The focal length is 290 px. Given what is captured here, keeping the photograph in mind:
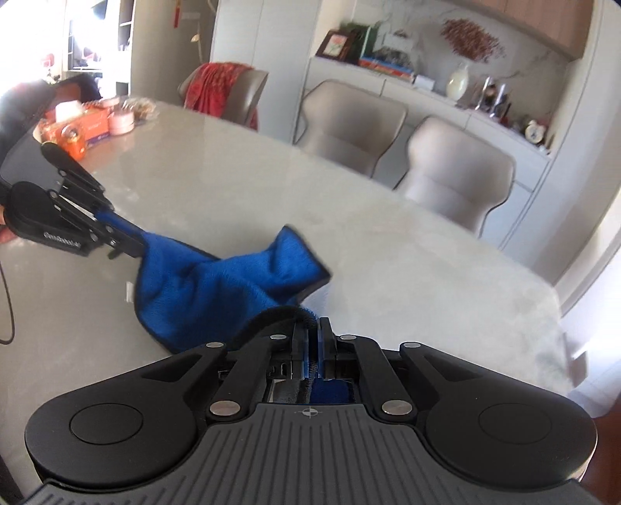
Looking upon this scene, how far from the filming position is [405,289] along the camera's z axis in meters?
0.420

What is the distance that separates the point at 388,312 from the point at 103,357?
0.362 meters

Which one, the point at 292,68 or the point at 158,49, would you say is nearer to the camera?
the point at 292,68

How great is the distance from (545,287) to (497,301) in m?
0.221

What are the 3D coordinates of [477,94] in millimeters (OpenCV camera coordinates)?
(818, -808, 1104)

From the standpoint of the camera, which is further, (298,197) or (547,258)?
(547,258)

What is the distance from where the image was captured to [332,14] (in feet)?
3.719

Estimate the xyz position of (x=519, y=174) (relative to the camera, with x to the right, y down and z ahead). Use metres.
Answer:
(0.922, -0.369, 1.014)

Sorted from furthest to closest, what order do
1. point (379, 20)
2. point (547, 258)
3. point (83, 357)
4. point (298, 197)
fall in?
1. point (379, 20)
2. point (547, 258)
3. point (298, 197)
4. point (83, 357)

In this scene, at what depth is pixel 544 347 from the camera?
37.9 cm

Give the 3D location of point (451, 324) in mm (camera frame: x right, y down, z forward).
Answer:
(205, 99, 385)

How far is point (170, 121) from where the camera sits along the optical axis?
2.524ft

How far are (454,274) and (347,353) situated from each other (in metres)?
0.448

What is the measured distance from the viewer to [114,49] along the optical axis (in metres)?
1.933

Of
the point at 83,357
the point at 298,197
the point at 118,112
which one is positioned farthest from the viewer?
the point at 118,112

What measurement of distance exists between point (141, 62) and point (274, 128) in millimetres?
1938

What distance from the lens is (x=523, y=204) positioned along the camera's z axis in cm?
106.5

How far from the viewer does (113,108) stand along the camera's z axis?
2.072 ft

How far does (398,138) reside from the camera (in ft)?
3.996

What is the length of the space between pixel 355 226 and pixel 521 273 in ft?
1.319

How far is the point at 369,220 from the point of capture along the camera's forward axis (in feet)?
1.773

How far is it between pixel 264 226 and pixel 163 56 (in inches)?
117.53

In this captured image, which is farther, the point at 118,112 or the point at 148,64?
the point at 148,64
